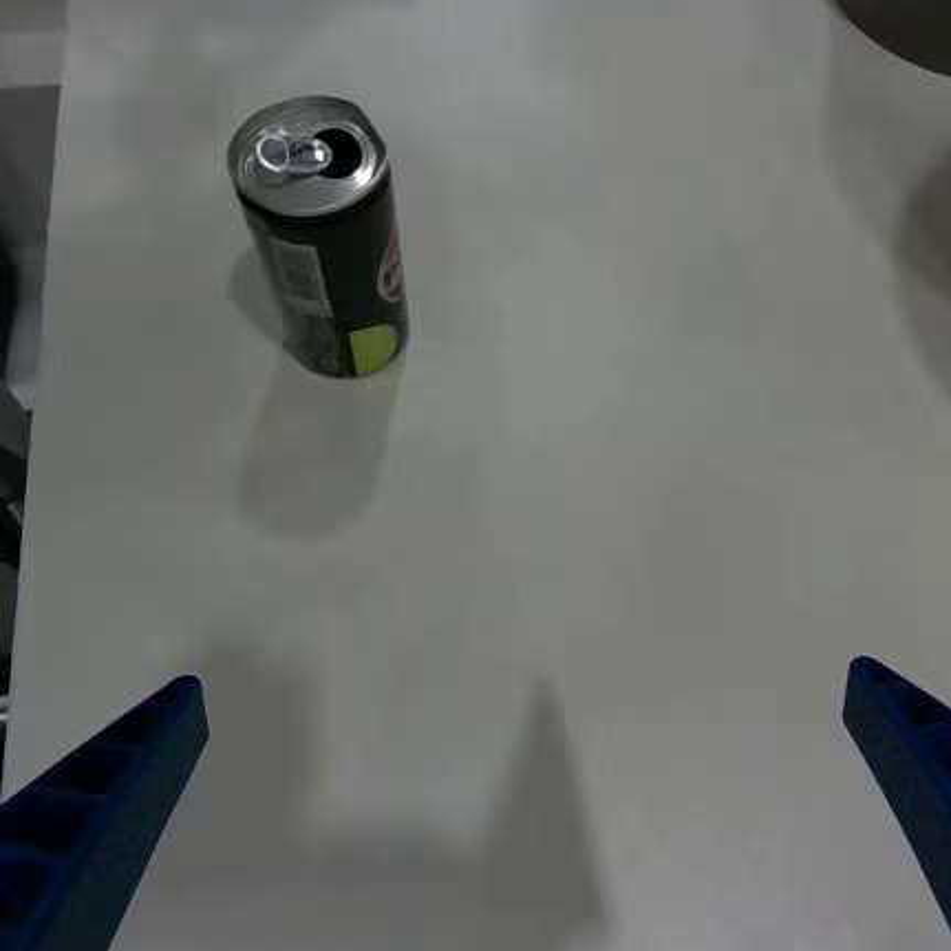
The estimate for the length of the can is 4.3 inches.
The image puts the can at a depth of 10.7 inches.
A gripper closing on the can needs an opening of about 1.8 inches.
